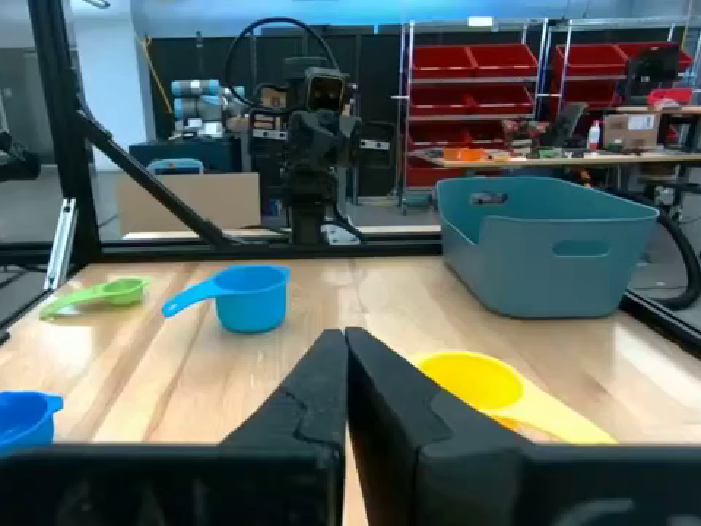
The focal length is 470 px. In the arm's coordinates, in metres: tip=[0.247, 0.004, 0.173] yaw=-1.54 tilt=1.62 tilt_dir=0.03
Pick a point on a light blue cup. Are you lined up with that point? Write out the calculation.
Light blue cup: at (257, 309)
Going straight down, the gripper lands: below the image
Error right in the image ~ -0.054 m
Error up in the image ~ 0.366 m
Image right, in the arm's axes = (cos(yaw), sin(yaw)) = (cos(-1.54), sin(-1.54)) = (0.031, -1.000)
Image up, in the arm's axes = (-sin(yaw), cos(yaw)) = (1.000, 0.031)
Move = error right * image right + error up * image up = -0.054 * (0.031, -1.000) + 0.366 * (1.000, 0.031) = (0.364, 0.065) m
Goal = tip + move = (0.247, 0.004) + (0.364, 0.065) = (0.611, 0.069) m
Distance to move = sqrt(0.364**2 + 0.065**2) = 0.370 m
Lined up (within 0.02 m)? 0.370 >= 0.02, so no
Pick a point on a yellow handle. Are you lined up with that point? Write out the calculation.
Yellow handle: at (536, 411)
Going straight down, the gripper lands: below the image
Error right in the image ~ 0.143 m
Error up in the image ~ 0.163 m
Image right, in the arm's axes = (cos(yaw), sin(yaw)) = (cos(-1.54), sin(-1.54)) = (0.031, -1.000)
Image up, in the arm's axes = (-sin(yaw), cos(yaw)) = (1.000, 0.031)
Move = error right * image right + error up * image up = 0.143 * (0.031, -1.000) + 0.163 * (1.000, 0.031) = (0.167, -0.138) m
Goal = tip + move = (0.247, 0.004) + (0.167, -0.138) = (0.414, -0.134) m
Distance to move = sqrt(0.167**2 + (-0.138)**2) = 0.217 m
Lined up (within 0.02 m)? 0.217 >= 0.02, so no
